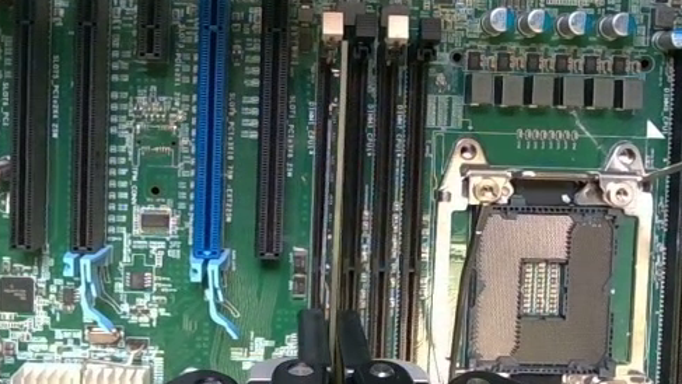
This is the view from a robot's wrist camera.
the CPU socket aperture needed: 52 millimeters.
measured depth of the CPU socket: 192 millimeters.
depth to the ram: 190 millimeters.
